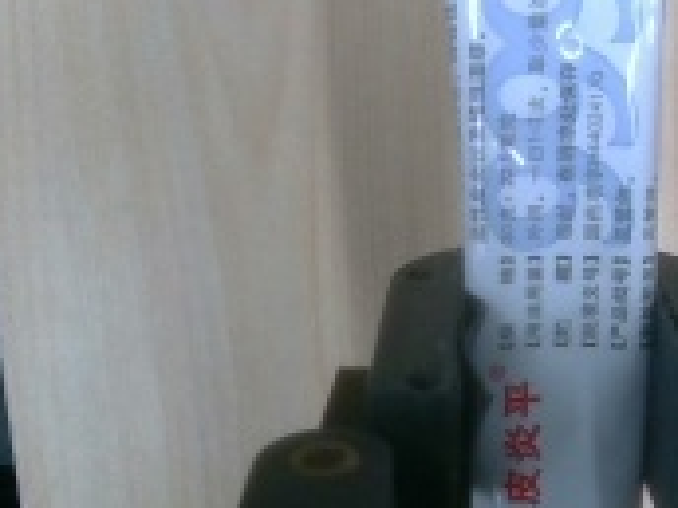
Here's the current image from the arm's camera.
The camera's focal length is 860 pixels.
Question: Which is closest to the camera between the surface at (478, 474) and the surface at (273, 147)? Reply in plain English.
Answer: It's the surface at (478, 474).

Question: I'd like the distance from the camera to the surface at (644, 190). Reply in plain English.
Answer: Around 3.0 inches.

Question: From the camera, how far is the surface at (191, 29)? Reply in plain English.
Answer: Roughly 7.4 inches.

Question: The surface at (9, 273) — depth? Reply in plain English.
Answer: About 8.0 inches from the camera.

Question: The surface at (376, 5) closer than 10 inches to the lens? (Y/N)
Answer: Y

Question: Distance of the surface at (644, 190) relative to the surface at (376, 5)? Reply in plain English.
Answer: I get 4.5 inches.

